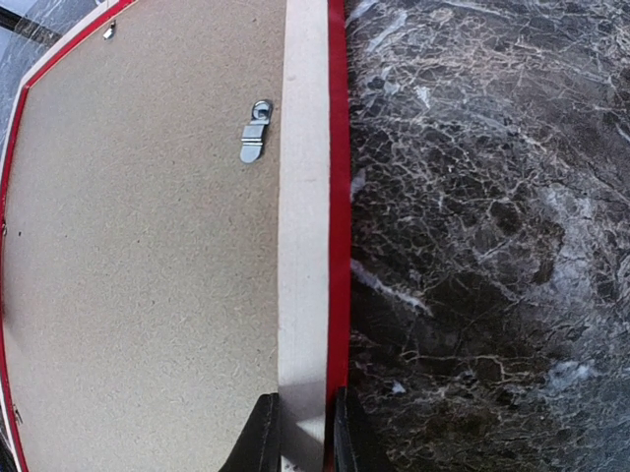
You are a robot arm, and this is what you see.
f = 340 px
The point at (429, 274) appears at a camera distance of 3.8 inches.
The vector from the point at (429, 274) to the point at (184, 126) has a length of 4.4 inches.
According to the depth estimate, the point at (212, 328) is 4.6 inches from the camera.
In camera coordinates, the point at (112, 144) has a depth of 5.9 inches.
